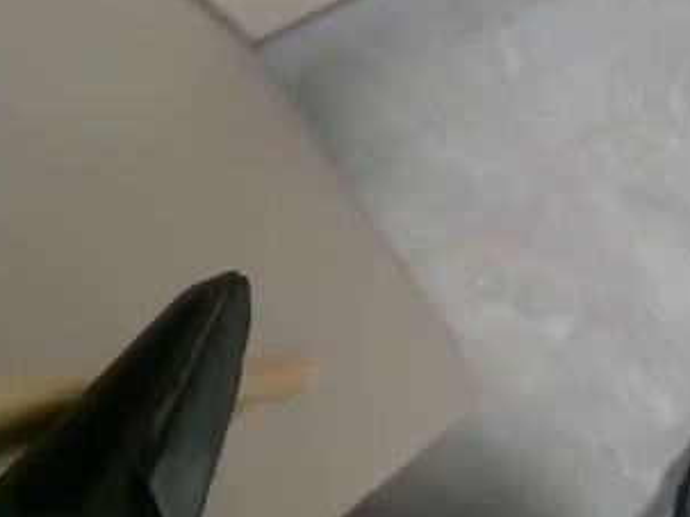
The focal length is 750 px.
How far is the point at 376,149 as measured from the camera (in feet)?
2.59

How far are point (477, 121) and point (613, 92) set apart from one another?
0.14 metres

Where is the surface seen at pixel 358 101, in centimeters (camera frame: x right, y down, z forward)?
(1.8, -16.2, 79.9)

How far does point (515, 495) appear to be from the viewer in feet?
2.34

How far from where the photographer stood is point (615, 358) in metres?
0.69

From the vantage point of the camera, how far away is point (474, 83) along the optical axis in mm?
763

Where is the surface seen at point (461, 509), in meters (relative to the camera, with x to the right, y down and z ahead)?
(0.116, 0.252, 0.728)

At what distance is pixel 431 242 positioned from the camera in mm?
761

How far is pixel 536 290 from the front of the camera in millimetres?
723

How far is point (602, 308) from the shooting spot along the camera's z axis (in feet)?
2.30

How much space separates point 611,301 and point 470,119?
234 mm

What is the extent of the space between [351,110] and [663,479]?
489 millimetres

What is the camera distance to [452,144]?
0.77 metres

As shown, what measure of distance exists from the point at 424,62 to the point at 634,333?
34.9 centimetres

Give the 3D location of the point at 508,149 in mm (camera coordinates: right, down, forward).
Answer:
(166, -110, 747)

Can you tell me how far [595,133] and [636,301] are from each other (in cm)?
17.4

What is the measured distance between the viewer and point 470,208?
0.75 m

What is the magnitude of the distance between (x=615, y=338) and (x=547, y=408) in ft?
0.32
